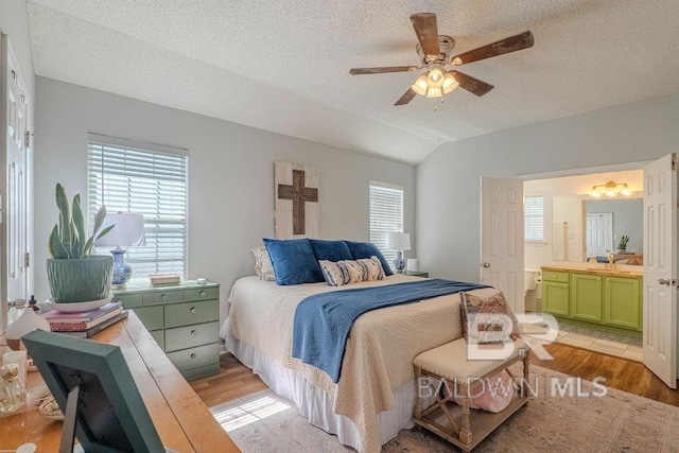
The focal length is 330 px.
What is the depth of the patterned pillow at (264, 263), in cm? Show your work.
Edge pixels: (258, 246), (266, 280)
Real span ≈ 37.6 cm
Span in the image = √((266 − 258)² + (280 − 246)²) = 35 px
Depth = focal length × real span / span in the image = 330 × 37.6 / 35 = 354.5 cm
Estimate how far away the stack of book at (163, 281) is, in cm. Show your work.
Edge pixels: (149, 280), (181, 280)
Real span ≈ 28.0 cm
Span in the image = 181 − 149 = 32 px
Depth = focal length × real span / span in the image = 330 × 28.0 / 32 = 288.8 cm
